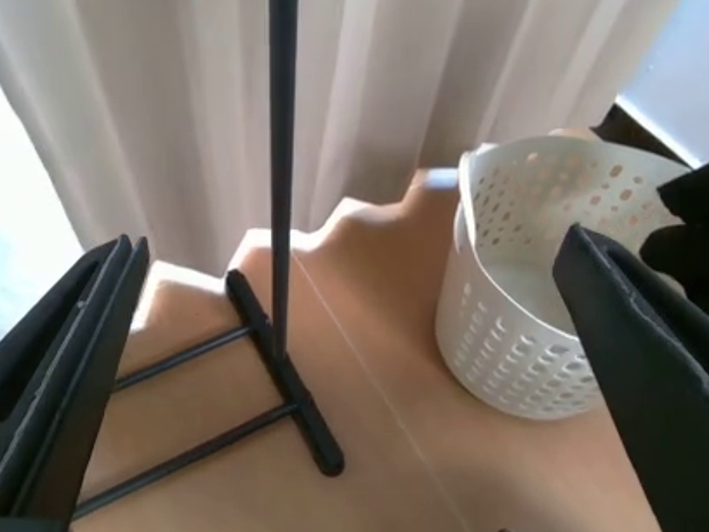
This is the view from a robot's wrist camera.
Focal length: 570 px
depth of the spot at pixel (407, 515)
The spot at pixel (407, 515) sits about 88.5 centimetres away.
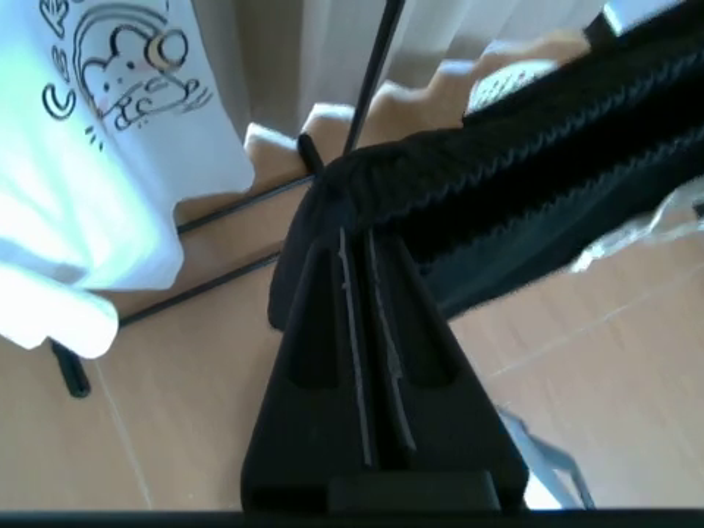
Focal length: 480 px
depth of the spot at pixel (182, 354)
The spot at pixel (182, 354) sits about 116.1 centimetres away.
